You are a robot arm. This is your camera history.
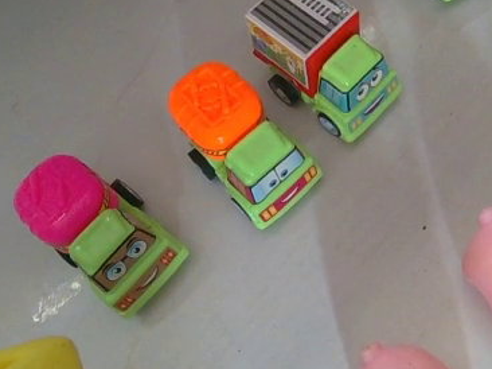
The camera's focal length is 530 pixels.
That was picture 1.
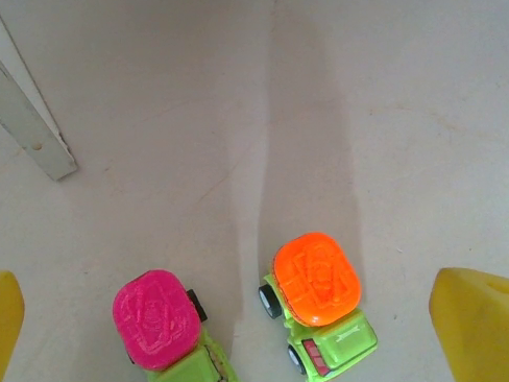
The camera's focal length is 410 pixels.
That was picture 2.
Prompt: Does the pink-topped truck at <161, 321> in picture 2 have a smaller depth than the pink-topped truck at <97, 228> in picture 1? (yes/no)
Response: yes

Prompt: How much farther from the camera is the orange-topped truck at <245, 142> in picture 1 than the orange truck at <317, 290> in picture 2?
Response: 0.026m

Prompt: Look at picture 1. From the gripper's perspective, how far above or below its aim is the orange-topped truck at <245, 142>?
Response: 0.008m up

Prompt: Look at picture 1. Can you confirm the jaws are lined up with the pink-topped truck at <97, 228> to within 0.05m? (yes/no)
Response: no

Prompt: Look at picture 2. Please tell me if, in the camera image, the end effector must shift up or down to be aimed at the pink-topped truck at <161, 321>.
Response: down

